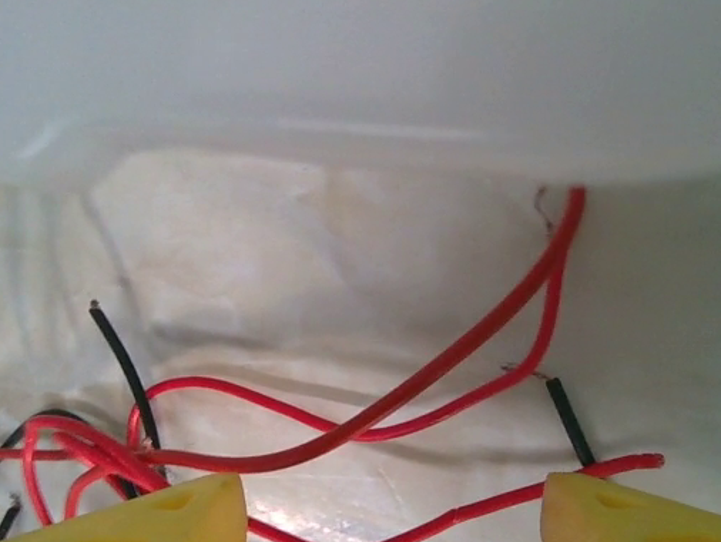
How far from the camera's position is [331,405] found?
144mm

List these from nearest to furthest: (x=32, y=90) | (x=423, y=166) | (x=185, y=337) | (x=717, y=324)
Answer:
(x=717, y=324)
(x=423, y=166)
(x=185, y=337)
(x=32, y=90)

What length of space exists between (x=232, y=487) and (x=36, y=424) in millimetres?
123

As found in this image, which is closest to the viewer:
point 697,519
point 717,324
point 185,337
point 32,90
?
point 697,519

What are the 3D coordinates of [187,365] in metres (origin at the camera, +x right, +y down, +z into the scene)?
(-0.049, 0.027, 0.161)

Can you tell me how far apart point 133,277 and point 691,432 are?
0.496 ft

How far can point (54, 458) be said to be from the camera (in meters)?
0.18

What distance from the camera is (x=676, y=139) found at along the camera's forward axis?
11.4 centimetres

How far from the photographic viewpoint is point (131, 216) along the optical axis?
16.9cm

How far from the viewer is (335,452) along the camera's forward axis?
0.14 m

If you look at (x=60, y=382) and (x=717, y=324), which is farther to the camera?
(x=60, y=382)

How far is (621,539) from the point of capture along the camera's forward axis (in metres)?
0.07

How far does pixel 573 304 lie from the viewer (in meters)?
0.12

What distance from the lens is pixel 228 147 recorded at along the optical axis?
0.16 metres

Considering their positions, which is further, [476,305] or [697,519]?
[476,305]

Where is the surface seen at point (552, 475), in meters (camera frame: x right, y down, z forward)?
(0.031, 0.033, 0.087)

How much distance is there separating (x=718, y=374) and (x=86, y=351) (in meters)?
0.17

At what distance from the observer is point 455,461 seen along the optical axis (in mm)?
132

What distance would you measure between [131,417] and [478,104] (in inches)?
5.09

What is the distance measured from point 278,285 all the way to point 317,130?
0.04m

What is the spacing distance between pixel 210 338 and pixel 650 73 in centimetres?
12.7

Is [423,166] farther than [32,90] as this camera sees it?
No

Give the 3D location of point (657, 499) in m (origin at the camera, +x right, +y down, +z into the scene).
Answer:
(0.042, 0.033, 0.076)
